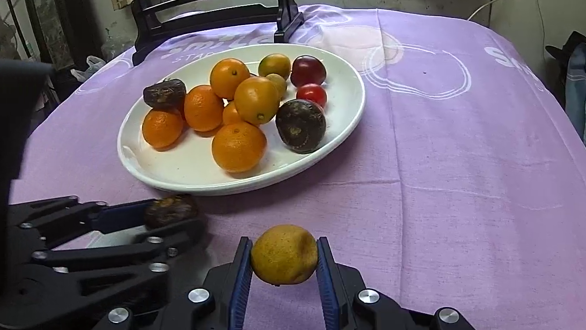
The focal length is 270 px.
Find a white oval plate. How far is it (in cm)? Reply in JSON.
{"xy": [186, 168], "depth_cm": 23.1}
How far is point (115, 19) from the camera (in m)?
1.155
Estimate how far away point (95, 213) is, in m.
0.149
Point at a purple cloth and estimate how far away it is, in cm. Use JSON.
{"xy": [464, 193], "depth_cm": 17.6}
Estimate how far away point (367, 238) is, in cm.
17.2
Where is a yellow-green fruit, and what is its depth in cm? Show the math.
Pixel: (284, 255)
Endpoints: (251, 254), (317, 254)
Size in pixels = 317 - 251 = 66 px
Actual size ≈ 2.8 cm
Distance = focal length * actual size / size in pixels = 270 * 2.8 / 66 = 11.5 cm
